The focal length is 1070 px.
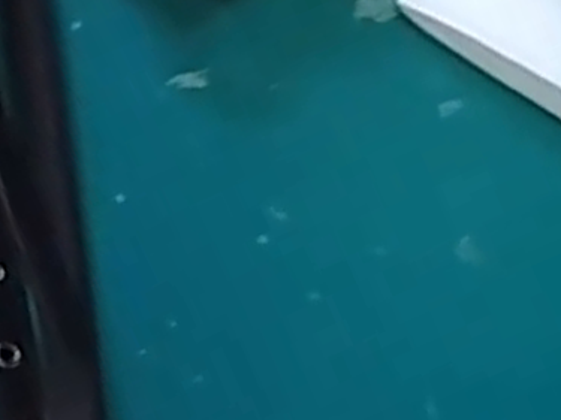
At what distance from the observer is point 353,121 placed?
0.395 meters

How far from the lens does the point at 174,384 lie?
15.01 inches

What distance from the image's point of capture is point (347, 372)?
38.2 centimetres

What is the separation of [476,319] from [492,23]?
107 mm

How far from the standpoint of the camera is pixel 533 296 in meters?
0.385

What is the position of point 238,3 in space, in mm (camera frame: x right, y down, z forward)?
(-15, -78, 410)

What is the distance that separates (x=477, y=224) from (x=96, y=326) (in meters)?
0.140

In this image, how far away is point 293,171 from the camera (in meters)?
0.395

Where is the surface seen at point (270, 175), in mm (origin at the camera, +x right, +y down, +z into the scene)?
(-3, -13, 396)

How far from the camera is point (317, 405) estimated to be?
0.381 m

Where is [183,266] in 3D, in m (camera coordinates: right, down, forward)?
(-0.034, 0.020, 0.392)

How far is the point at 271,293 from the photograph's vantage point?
1.268 feet

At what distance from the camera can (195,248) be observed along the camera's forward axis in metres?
0.393

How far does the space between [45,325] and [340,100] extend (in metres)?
0.131

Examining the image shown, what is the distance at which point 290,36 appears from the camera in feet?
1.326

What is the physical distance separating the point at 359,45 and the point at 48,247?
0.134 metres

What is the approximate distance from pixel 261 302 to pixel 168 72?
0.306ft

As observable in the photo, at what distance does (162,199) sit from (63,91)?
0.055m
